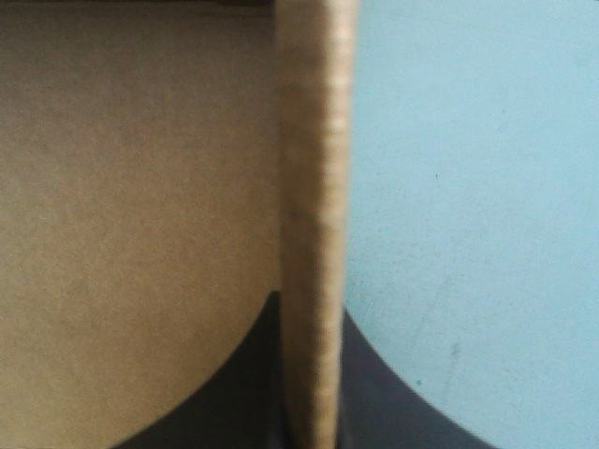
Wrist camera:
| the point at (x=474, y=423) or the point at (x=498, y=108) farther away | the point at (x=498, y=108) |
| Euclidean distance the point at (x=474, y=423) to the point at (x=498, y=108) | 265 mm |
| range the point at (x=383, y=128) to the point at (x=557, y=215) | 163 mm |
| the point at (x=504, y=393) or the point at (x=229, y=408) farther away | the point at (x=504, y=393) |
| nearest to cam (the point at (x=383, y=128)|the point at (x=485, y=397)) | the point at (x=485, y=397) |
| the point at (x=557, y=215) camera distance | 389 mm |
